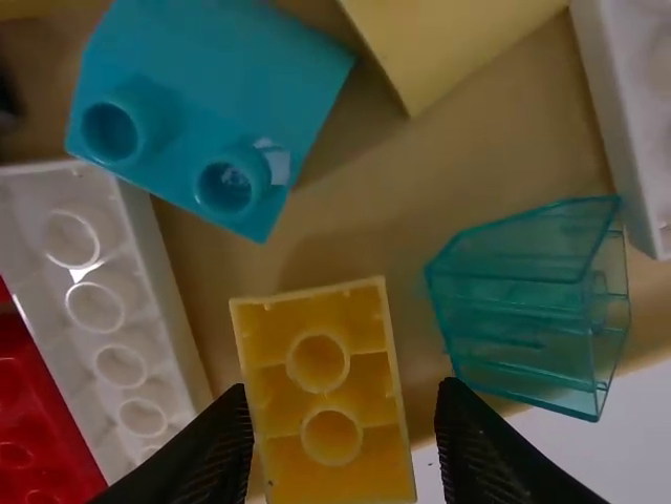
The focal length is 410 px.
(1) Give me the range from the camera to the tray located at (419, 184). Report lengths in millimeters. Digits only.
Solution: 89
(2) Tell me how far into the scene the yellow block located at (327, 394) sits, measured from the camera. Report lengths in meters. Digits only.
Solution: 0.081
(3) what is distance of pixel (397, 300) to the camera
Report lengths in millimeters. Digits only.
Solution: 100
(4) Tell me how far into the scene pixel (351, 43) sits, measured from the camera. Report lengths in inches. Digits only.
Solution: 3.0
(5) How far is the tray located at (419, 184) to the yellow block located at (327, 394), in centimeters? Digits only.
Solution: 4.8
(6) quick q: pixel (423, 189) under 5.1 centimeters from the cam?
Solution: Nope
